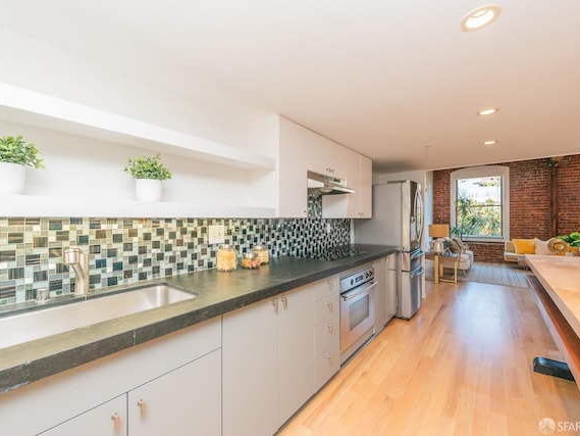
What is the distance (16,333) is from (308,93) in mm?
1881

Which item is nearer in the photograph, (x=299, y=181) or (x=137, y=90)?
(x=137, y=90)

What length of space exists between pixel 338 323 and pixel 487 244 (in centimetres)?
698

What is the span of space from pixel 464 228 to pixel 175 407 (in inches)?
326

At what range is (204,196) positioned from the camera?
192 centimetres

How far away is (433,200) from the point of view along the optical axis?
7.91 metres

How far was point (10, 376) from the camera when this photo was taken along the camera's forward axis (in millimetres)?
666

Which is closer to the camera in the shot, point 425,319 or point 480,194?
point 425,319

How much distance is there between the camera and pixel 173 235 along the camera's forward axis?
1.70m

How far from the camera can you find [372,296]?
277 cm

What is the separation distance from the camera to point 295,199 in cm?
225

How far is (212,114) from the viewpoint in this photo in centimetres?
196

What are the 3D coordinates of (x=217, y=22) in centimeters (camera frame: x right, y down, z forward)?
(-30, -81, 113)

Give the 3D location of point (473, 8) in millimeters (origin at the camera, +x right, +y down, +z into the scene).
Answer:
(701, -800, 1071)

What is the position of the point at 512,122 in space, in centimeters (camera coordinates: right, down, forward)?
(184, -80, 234)

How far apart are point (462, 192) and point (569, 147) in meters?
4.73

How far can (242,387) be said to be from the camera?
1.34m

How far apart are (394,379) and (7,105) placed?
2.75m

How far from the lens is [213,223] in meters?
1.93

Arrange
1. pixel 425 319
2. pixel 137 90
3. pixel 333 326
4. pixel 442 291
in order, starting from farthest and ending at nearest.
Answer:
1. pixel 442 291
2. pixel 425 319
3. pixel 333 326
4. pixel 137 90

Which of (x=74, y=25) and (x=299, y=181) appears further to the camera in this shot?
(x=299, y=181)

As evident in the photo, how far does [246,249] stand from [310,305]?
2.25 feet

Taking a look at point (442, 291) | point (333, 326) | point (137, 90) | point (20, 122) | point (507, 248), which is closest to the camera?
point (20, 122)
